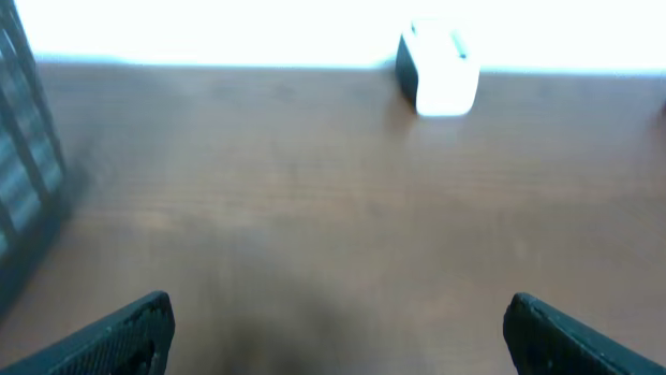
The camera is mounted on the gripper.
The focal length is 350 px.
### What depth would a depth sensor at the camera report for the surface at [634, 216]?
approximately 35.4 cm

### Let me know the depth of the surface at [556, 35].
approximately 61.6 cm

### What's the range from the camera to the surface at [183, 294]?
approximately 25.1 cm

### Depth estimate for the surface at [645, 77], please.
approximately 69.2 cm

